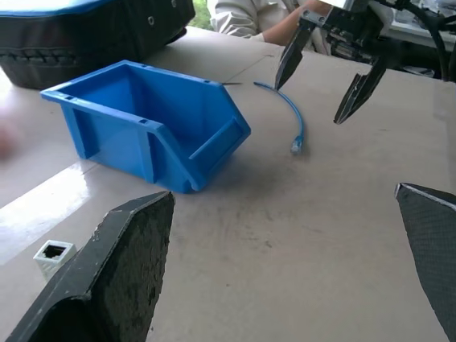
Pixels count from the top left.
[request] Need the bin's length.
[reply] Roughly 18.7 cm
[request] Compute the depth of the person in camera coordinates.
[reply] Roughly 103.1 cm
